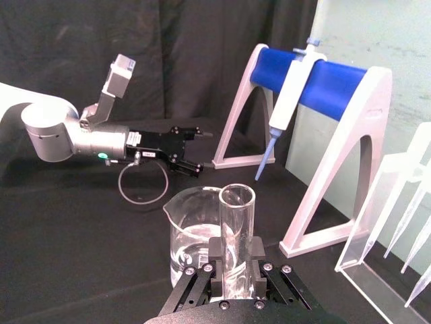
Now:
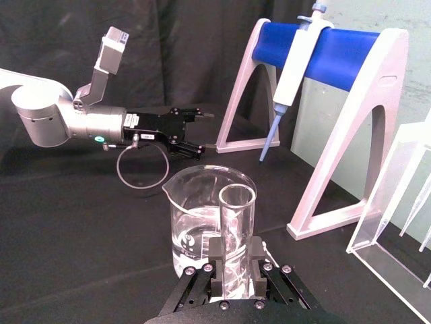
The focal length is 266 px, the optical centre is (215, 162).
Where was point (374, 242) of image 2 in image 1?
[361, 261]
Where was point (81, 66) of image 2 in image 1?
[84, 79]
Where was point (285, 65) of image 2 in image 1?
[281, 92]
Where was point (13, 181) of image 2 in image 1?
[16, 192]
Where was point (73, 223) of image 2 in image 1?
[74, 236]
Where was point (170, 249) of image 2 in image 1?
[168, 264]
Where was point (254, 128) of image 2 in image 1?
[251, 144]
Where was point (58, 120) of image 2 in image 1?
[64, 137]
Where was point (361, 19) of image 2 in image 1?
[354, 44]
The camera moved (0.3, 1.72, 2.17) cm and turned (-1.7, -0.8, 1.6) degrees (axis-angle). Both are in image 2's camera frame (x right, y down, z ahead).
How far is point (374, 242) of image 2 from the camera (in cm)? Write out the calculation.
In image 1: (361, 261)
Lens distortion: small
Corrected for the turn = (361, 261) rotated by (1.7, 0.8, -1.6) degrees = (367, 249)
Parallax in x = 367 - 374 = -7 px, too small to triangulate
Depth ~ 36.1 cm
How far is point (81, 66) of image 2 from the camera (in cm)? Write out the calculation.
In image 1: (84, 79)
Lens distortion: small
Corrected for the turn = (84, 79) rotated by (1.7, 0.8, -1.6) degrees = (85, 75)
Parallax in y = 75 - 66 = 9 px, too small to triangulate
Depth ~ 72.5 cm
